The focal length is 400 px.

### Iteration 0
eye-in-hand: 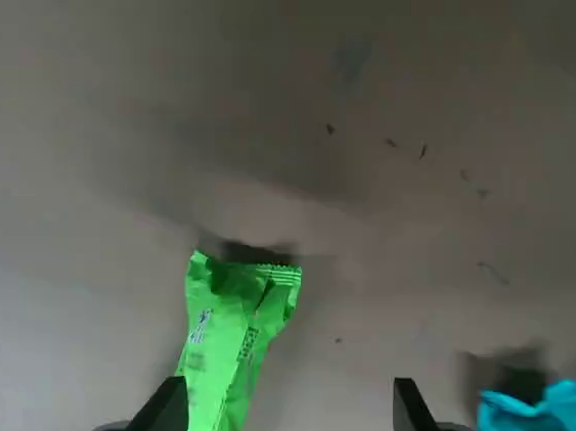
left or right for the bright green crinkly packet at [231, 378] left

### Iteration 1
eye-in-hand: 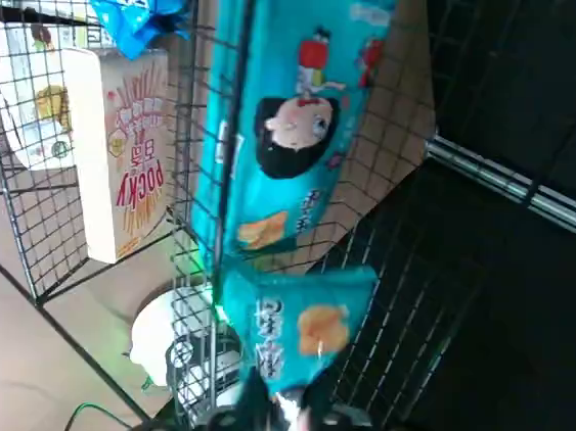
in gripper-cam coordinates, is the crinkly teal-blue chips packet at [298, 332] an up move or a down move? up

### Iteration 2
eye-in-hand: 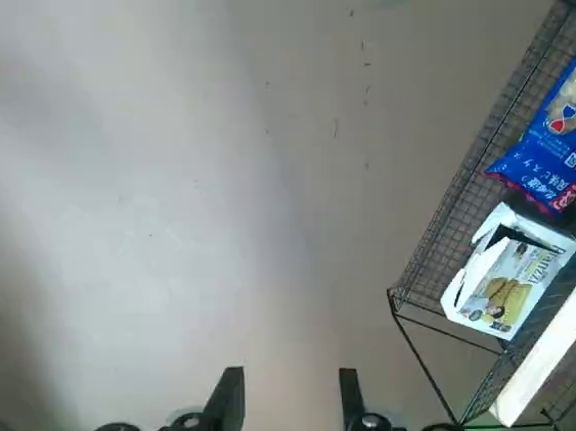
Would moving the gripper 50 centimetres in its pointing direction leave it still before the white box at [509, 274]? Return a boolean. false
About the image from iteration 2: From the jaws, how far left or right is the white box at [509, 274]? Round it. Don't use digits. right: twenty-four centimetres
